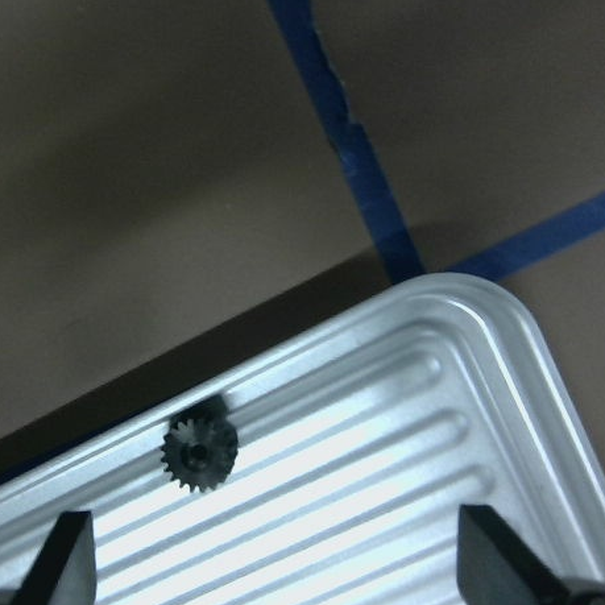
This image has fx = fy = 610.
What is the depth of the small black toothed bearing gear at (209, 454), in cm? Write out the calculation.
Physical span ≈ 2.1 cm
Opposite edges: (164, 454), (236, 454)
Span in pixels = 236 - 164 = 72 px
Depth = focal length × physical span / span in pixels = 610 × 2.1 / 72 = 17.8 cm
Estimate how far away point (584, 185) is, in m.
0.17
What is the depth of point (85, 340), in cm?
18.5
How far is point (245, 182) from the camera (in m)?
0.17
